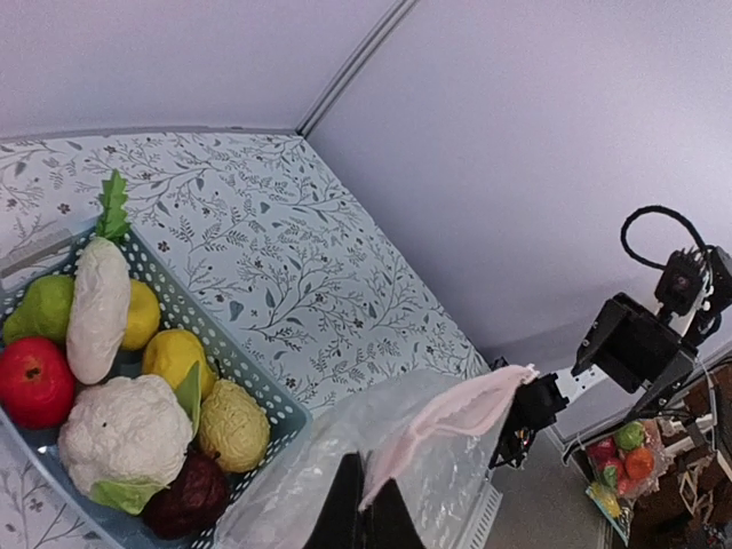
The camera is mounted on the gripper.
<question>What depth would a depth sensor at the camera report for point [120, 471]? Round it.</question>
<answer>roughly 20 cm</answer>
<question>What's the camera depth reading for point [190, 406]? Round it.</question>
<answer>roughly 29 cm</answer>
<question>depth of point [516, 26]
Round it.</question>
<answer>roughly 65 cm</answer>
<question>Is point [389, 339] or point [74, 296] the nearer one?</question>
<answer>point [74, 296]</answer>
